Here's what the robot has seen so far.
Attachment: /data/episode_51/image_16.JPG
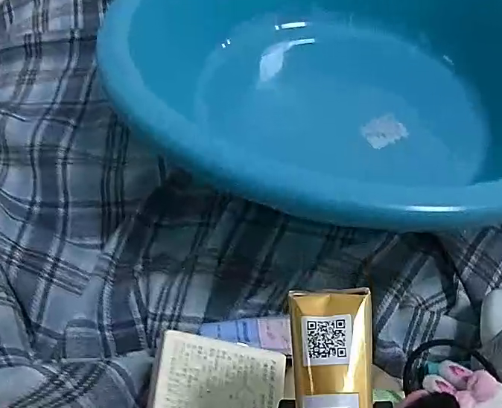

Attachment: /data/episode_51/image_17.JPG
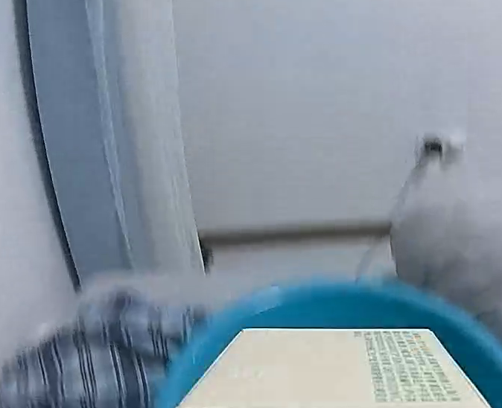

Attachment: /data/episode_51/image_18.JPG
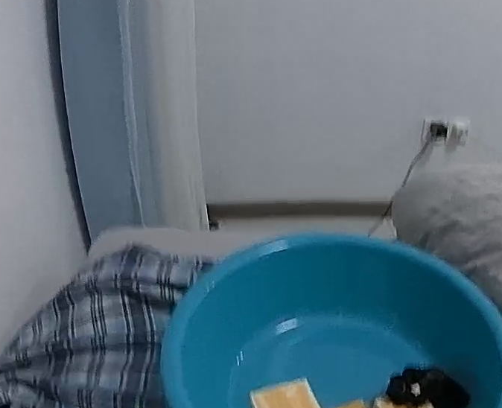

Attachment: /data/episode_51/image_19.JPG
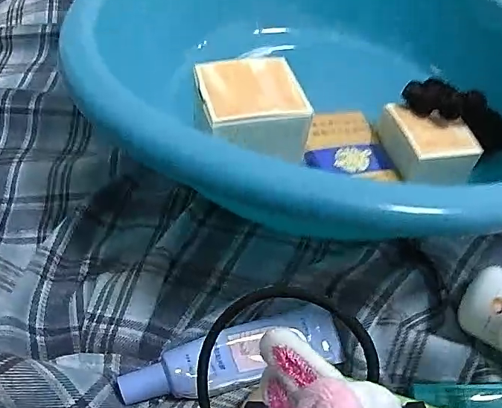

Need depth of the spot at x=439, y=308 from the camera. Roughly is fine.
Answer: roughly 0.23 meters
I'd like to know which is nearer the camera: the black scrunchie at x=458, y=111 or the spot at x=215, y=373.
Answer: the spot at x=215, y=373
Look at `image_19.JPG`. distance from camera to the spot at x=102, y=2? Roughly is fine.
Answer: roughly 0.26 meters
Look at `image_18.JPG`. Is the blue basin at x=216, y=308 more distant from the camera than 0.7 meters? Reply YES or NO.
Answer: NO
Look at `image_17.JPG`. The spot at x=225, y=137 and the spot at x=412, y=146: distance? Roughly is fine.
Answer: roughly 0.61 meters
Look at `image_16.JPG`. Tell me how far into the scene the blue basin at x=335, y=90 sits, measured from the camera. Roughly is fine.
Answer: roughly 0.37 meters
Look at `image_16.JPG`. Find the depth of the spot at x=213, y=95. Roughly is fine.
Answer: roughly 0.36 meters
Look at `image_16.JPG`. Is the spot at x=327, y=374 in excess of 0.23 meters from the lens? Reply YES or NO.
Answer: NO
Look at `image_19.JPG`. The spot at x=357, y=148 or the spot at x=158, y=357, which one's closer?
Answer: the spot at x=158, y=357
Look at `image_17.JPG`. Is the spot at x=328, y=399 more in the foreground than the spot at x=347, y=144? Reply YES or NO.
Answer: YES
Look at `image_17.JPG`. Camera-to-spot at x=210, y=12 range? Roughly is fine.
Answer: roughly 1.29 meters
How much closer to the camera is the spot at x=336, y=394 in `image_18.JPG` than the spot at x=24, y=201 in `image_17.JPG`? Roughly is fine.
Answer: 0.32 meters
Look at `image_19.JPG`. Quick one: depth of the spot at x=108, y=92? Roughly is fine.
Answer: roughly 0.19 meters
